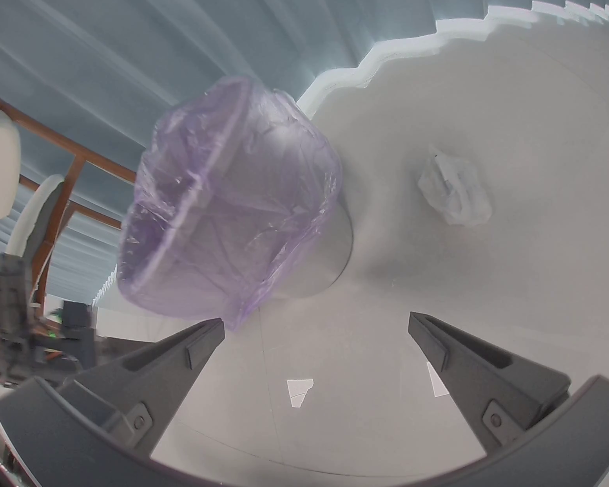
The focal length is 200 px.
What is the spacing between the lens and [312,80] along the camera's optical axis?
0.47 m

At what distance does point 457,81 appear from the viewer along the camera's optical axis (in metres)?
0.26

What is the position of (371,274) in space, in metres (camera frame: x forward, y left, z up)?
(0.273, -0.093, -0.044)

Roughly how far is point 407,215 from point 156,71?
2.113 ft

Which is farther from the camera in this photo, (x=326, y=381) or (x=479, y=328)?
(x=326, y=381)

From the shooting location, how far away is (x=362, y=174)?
32.4 centimetres

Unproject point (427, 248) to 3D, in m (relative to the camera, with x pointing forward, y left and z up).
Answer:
(0.239, -0.161, -0.009)

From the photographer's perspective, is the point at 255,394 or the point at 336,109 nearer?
the point at 255,394

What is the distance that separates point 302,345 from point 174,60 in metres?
0.69

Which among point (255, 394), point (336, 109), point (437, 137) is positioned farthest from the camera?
point (336, 109)

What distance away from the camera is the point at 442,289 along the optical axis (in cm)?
21.6

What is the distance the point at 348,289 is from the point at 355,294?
0.043 ft

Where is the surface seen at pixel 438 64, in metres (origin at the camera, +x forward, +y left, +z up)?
(0.290, -0.298, 0.395)

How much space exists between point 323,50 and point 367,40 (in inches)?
5.09

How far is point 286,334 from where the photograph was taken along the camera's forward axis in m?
0.33

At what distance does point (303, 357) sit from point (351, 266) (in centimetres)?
16.2

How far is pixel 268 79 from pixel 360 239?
1.490 feet

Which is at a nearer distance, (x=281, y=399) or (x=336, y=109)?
(x=281, y=399)

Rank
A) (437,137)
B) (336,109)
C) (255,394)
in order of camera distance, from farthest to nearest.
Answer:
(336,109), (255,394), (437,137)

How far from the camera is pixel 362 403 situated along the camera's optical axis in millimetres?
239

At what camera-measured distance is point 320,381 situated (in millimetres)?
278

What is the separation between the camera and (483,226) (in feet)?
0.66

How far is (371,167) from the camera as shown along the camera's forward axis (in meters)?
0.32
